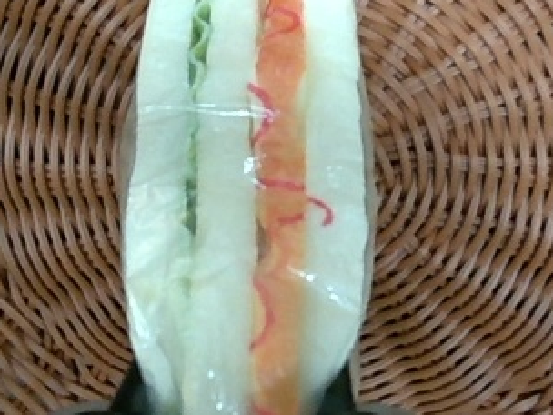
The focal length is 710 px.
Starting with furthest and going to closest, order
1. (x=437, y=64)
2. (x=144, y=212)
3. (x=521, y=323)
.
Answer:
(x=521, y=323), (x=437, y=64), (x=144, y=212)

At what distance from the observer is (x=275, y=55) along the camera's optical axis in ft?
0.489

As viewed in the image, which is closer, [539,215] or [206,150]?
[206,150]

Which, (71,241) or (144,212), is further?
(71,241)

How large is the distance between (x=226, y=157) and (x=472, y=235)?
10.9 cm

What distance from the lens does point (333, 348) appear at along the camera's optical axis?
0.442 ft

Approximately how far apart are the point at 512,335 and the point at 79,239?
0.145 m

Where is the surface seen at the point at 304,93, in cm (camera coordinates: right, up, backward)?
(0.6, 2.4, -14.5)

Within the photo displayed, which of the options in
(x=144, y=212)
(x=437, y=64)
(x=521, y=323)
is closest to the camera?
(x=144, y=212)

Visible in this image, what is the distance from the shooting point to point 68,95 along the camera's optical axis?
8.62 inches

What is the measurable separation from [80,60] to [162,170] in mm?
87

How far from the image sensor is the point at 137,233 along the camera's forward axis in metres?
0.142

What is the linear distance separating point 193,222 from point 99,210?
0.328ft

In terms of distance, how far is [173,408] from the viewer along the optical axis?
133mm

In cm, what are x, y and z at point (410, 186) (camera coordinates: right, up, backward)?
(4.2, 0.7, -21.9)

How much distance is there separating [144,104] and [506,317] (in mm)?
141

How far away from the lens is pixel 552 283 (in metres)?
0.224

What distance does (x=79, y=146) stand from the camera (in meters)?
0.225

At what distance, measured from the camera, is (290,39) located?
0.150 m

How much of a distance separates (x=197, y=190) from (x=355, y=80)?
40 mm

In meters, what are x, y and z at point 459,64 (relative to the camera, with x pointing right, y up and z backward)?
(0.054, 0.042, -0.204)

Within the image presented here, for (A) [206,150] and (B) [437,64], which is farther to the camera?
(B) [437,64]

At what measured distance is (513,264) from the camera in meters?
0.222
